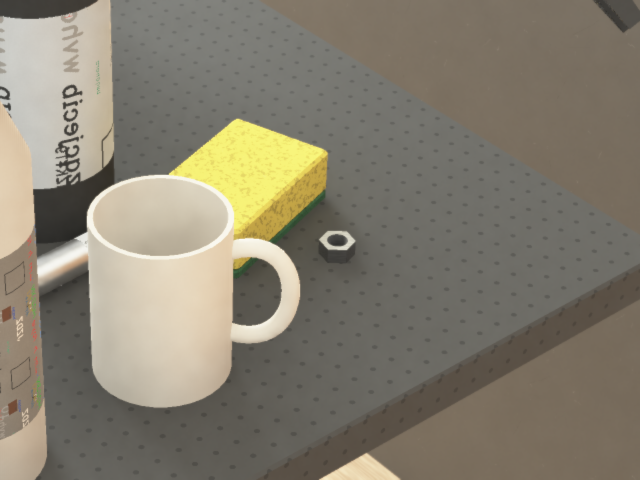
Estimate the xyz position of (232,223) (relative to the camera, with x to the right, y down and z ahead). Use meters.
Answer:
(-0.046, -0.009, 1.058)

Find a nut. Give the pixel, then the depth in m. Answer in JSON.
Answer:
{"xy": [337, 246], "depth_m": 1.214}

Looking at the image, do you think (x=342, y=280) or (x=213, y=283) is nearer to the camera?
(x=213, y=283)

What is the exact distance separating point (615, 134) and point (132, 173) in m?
0.60

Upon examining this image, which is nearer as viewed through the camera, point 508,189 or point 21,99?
point 21,99

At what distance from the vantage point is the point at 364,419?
109.0 centimetres

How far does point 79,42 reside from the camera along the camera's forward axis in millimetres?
1137

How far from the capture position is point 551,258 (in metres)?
1.21

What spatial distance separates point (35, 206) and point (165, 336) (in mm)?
172

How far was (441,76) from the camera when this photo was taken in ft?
6.22

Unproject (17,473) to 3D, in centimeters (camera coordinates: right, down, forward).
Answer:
(-15.5, 12.0, 102.3)

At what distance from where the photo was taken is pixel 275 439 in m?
1.07

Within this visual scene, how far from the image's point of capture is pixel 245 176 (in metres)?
1.21

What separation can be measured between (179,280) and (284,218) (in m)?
0.18

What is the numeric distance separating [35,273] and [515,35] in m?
0.90

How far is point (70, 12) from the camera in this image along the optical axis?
44.18 inches

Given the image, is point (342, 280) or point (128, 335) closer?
point (128, 335)

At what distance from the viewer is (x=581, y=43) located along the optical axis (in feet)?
5.68
